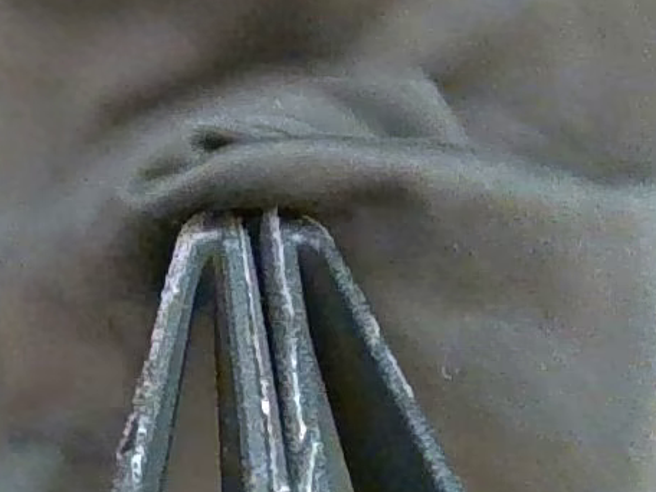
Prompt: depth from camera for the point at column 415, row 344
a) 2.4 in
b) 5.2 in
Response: b) 5.2 in

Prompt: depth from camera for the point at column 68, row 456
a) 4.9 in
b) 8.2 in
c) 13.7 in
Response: a) 4.9 in

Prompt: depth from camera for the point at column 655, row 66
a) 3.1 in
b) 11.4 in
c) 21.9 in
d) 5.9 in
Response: d) 5.9 in

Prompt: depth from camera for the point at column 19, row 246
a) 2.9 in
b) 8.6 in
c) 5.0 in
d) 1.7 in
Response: c) 5.0 in

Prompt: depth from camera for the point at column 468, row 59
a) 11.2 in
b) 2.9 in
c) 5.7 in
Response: c) 5.7 in

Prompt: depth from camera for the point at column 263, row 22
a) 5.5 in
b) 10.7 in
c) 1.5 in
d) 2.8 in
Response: a) 5.5 in

